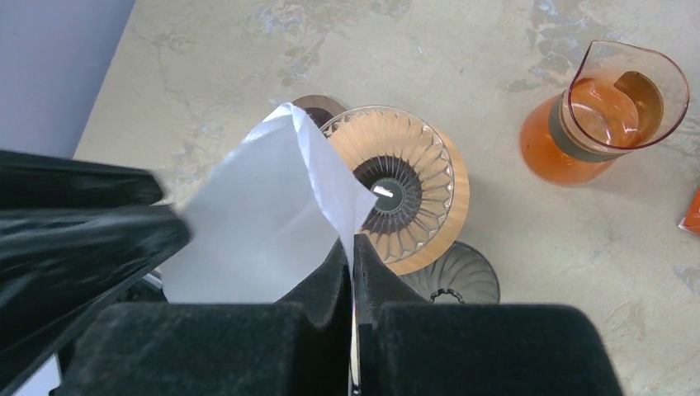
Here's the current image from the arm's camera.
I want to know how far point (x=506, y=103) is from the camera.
It's 382mm away.
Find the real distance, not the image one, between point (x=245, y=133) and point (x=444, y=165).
My estimate is 298mm.
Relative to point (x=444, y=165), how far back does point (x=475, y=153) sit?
The gap is 143mm.
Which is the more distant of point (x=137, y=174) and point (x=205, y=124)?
Point (x=205, y=124), I'd say.
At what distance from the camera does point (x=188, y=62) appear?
Estimated at 483mm.
